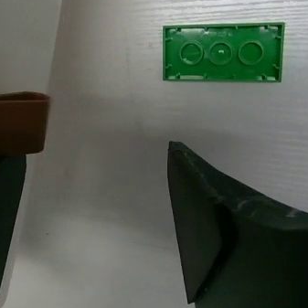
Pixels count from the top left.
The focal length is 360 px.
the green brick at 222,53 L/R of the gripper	right
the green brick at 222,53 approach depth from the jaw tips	7.0 cm
